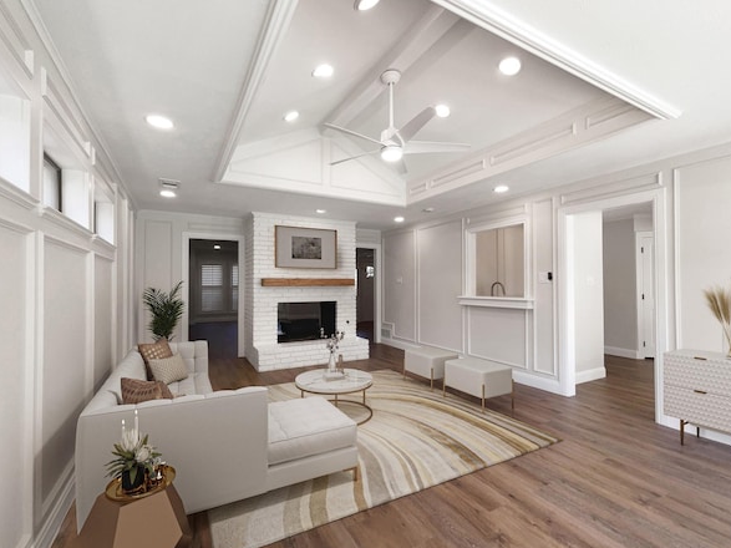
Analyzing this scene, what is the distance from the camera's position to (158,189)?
14.5 ft

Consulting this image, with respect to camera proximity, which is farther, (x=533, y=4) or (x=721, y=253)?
(x=721, y=253)

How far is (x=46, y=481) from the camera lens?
5.97 ft

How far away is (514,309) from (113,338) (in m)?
4.70

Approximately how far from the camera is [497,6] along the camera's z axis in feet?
5.19

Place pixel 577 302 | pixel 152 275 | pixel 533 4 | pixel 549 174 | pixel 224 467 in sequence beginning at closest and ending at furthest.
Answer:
pixel 533 4 → pixel 224 467 → pixel 549 174 → pixel 577 302 → pixel 152 275

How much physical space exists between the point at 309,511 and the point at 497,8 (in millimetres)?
2746

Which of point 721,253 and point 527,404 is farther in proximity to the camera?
point 527,404

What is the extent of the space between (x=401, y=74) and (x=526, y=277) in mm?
2988

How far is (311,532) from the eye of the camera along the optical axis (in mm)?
1884

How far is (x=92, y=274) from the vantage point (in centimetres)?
265

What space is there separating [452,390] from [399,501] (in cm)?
240

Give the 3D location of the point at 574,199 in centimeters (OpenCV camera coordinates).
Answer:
(241, -85, 407)

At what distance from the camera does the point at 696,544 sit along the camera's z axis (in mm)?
1772

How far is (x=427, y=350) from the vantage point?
15.3ft

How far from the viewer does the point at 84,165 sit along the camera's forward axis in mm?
2471

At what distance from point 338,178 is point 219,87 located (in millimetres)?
2605

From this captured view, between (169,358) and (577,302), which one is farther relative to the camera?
(577,302)

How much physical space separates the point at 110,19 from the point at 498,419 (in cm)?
395

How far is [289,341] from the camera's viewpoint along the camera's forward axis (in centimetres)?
603

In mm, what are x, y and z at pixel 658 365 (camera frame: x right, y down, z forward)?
(2812, 881, 3361)

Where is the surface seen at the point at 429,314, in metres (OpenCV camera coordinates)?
(1.15, 0.74, 6.40)

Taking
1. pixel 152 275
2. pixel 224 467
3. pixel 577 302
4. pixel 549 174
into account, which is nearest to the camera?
pixel 224 467
